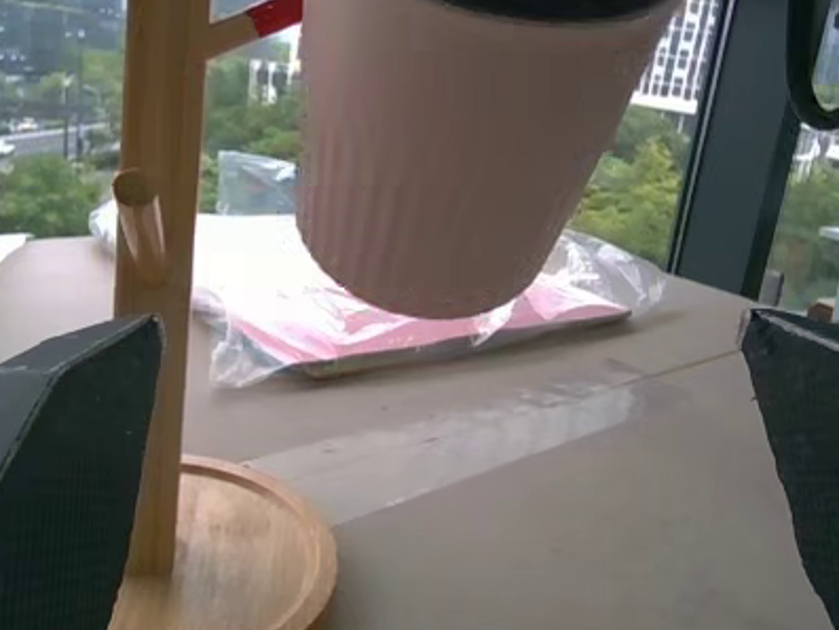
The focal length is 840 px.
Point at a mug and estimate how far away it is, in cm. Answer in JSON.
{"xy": [476, 79], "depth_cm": 16.7}
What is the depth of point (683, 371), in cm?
54.5
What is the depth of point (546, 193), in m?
0.196
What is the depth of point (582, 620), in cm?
29.0
